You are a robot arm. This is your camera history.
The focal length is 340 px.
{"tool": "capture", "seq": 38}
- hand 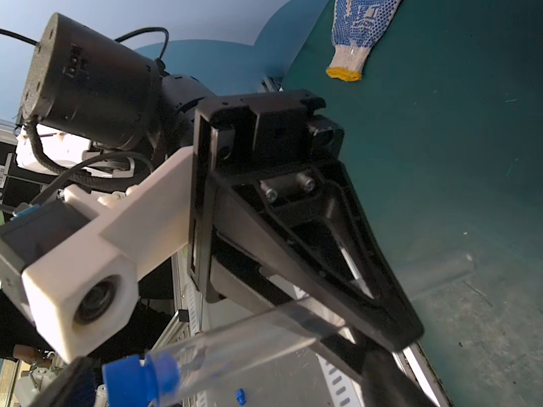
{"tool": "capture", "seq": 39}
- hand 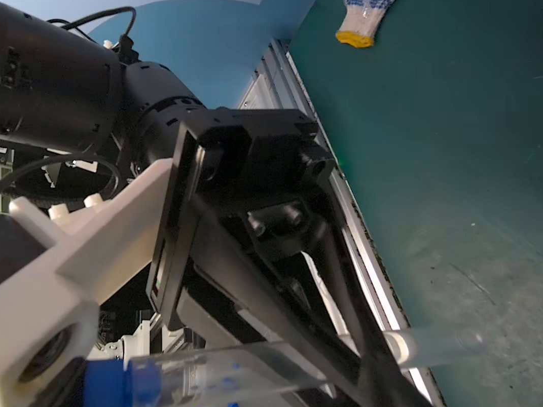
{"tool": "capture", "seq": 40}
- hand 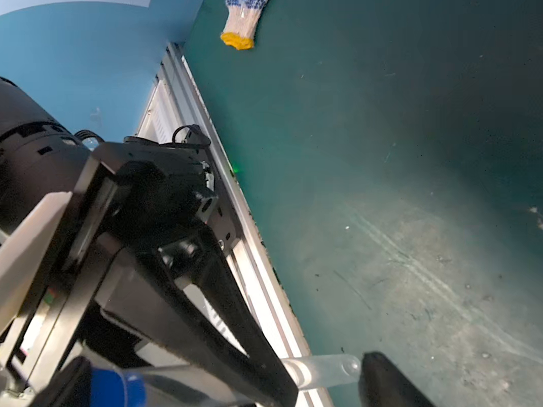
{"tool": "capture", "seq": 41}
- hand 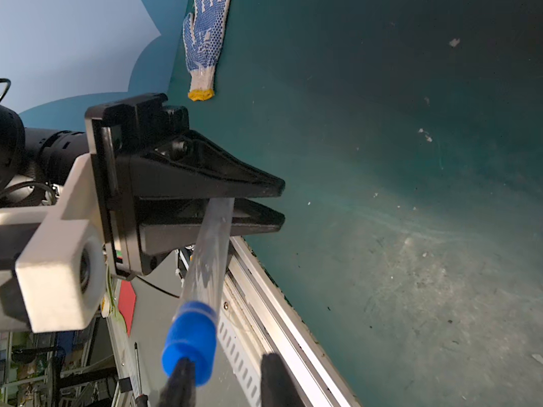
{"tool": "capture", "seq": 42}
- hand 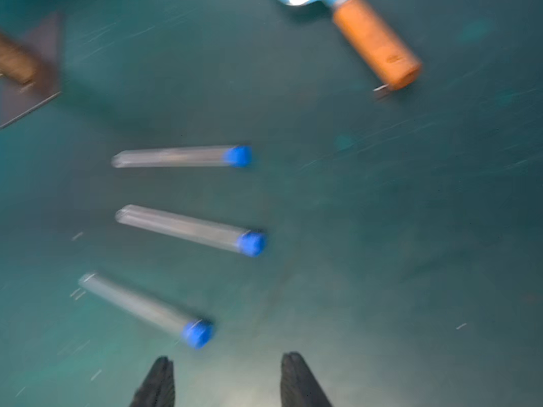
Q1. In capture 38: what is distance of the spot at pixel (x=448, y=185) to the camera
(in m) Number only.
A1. 0.375

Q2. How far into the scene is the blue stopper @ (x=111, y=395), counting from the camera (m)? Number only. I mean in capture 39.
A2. 0.089

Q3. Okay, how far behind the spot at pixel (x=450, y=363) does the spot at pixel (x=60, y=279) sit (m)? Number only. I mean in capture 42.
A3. 0.122

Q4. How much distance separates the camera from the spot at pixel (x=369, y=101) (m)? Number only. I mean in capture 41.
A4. 0.301

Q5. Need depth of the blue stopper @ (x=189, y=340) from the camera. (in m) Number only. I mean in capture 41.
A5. 0.098

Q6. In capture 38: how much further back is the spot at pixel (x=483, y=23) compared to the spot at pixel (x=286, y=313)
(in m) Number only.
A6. 0.251

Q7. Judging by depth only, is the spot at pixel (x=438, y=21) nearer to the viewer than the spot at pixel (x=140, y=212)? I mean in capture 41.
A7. no

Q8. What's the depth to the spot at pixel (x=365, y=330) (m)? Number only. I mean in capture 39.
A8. 0.118

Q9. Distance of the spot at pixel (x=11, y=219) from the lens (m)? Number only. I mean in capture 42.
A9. 0.411

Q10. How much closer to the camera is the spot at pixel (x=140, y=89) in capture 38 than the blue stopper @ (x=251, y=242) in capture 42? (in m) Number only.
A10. 0.106

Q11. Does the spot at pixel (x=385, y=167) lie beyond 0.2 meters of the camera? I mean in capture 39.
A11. yes

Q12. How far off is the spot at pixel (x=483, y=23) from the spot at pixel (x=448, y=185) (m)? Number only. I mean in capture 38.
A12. 0.159

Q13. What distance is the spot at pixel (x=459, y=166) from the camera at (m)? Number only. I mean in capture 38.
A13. 0.369

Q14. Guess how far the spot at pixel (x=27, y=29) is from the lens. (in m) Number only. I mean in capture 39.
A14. 0.138

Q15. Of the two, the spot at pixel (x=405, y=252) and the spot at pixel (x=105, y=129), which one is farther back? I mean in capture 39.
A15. spot at pixel (x=405, y=252)

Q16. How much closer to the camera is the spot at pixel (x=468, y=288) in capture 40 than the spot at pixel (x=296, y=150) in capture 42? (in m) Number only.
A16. 0.071

